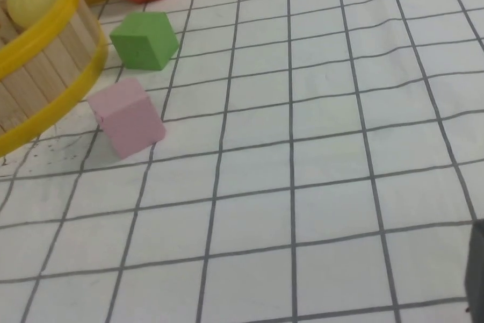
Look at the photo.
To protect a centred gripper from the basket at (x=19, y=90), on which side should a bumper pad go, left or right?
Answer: Left.
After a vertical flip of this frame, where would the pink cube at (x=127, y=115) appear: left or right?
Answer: Left.
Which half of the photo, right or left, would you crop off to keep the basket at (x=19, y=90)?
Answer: Right.
